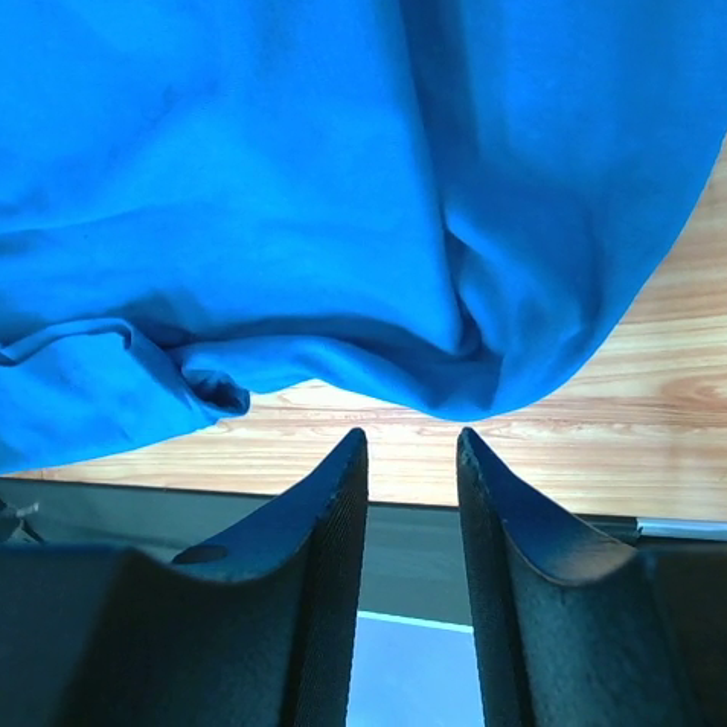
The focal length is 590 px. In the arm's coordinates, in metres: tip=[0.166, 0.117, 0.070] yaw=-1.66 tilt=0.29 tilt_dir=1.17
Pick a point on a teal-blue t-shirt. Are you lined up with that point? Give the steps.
Teal-blue t-shirt: pixel (317, 194)
Going straight down, the gripper lands at: (453, 326)
Gap right in the image ≈ -0.039 m
Gap up in the image ≈ 0.040 m
Image right, in the arm's axes = (cos(yaw), sin(yaw)) = (cos(-1.66), sin(-1.66)) = (-0.089, -0.996)
Image up, in the arm's axes = (-sin(yaw), cos(yaw)) = (0.996, -0.089)
Move = gap right × image right + gap up × image up = -0.039 × (-0.089, -0.996) + 0.040 × (0.996, -0.089) = (0.043, 0.035) m
Target = tip + move = (0.166, 0.117) + (0.043, 0.035) = (0.209, 0.152) m
Length of the move = √(0.043² + 0.035²) = 0.055 m
Lined up (within 0.02 m)? 0.055 ≥ 0.02, so no
